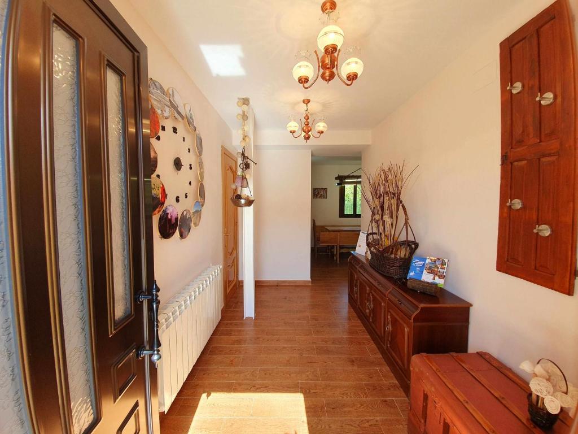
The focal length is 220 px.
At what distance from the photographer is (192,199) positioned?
220 centimetres

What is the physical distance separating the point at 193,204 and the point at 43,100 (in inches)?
66.2

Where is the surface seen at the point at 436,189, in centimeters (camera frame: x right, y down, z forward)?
(140, -26, 211)

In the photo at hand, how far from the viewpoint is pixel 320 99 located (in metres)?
2.57

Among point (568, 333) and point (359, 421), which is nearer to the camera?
point (568, 333)

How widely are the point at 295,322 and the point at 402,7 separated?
3.09 metres

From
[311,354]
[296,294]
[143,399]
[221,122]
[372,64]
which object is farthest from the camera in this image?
[296,294]

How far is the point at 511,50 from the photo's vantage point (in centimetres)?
135

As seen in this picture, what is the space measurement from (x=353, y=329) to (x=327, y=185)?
15.6 feet

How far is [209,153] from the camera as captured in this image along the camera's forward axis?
2658 millimetres

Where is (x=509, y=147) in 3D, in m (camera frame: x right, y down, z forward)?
(1.35, -0.42, 1.37)

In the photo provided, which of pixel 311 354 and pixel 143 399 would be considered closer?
pixel 143 399

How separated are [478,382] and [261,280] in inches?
134

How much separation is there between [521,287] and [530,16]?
1590mm

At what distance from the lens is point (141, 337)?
3.28 ft

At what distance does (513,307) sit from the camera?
54.3 inches

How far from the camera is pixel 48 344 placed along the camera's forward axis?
0.58 m

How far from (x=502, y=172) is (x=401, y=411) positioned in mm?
1825

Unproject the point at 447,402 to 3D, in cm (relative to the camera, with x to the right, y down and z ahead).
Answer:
(82, 95, 114)

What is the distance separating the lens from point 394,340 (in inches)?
77.0

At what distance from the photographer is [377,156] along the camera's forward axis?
349 cm

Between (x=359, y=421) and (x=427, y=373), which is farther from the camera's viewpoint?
(x=359, y=421)

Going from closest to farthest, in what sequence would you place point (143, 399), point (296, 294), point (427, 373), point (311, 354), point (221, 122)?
point (143, 399) < point (427, 373) < point (311, 354) < point (221, 122) < point (296, 294)
